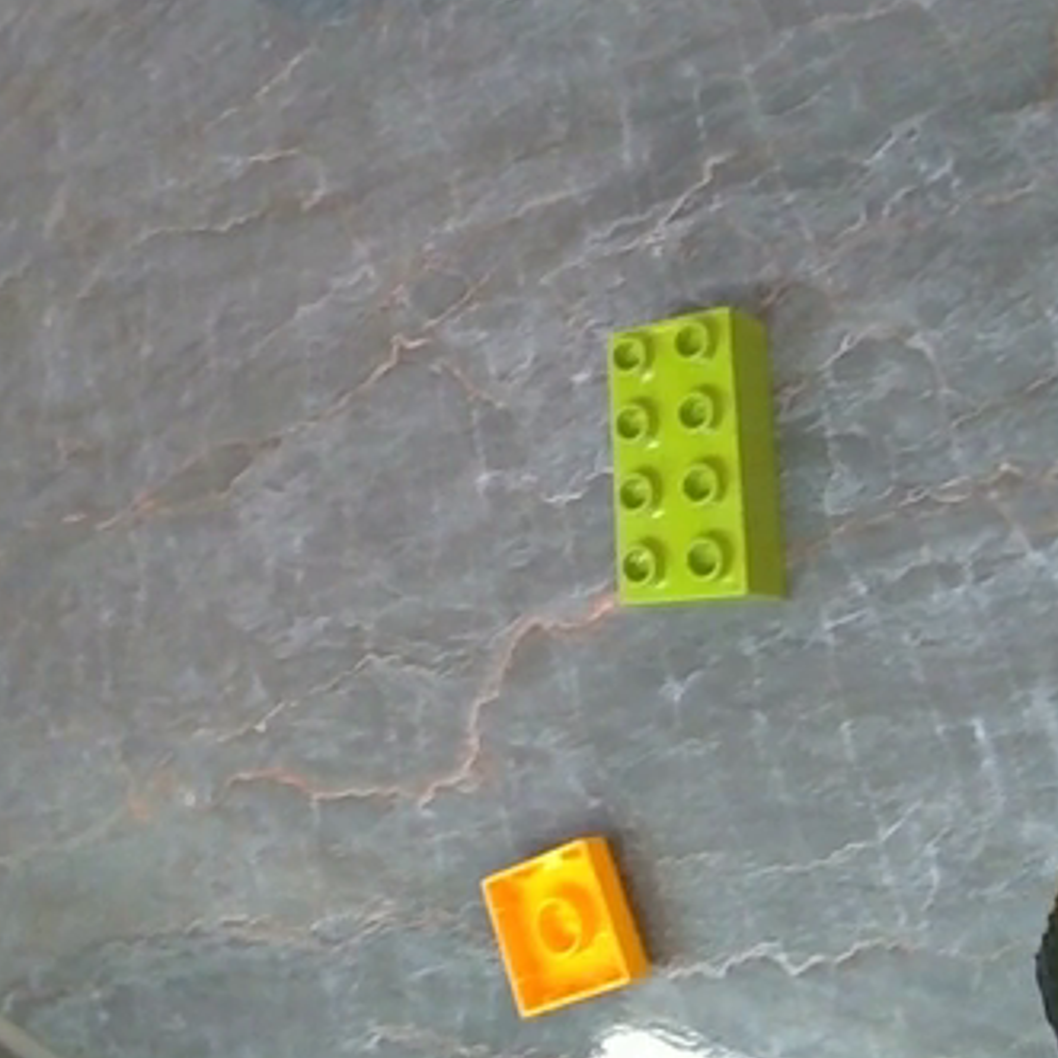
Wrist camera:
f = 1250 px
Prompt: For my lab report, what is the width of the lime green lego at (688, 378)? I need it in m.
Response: 0.04 metres

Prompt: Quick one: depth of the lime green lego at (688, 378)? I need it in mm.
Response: 279 millimetres

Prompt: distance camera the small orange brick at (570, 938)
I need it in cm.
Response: 29 centimetres

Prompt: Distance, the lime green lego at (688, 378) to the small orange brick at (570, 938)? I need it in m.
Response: 0.13 metres

